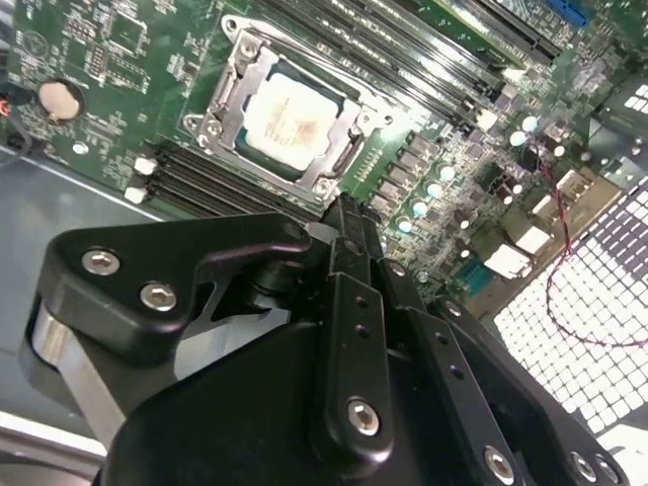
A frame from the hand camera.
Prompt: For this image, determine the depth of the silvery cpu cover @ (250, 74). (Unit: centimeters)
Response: About 20.3 cm.

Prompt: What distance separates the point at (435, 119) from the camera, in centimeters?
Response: About 22.1 cm.

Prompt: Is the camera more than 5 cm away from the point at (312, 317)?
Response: Yes.

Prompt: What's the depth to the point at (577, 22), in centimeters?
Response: About 19.0 cm.

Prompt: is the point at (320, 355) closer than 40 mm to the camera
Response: No.

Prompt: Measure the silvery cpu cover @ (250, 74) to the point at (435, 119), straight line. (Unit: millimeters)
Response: About 102 mm.

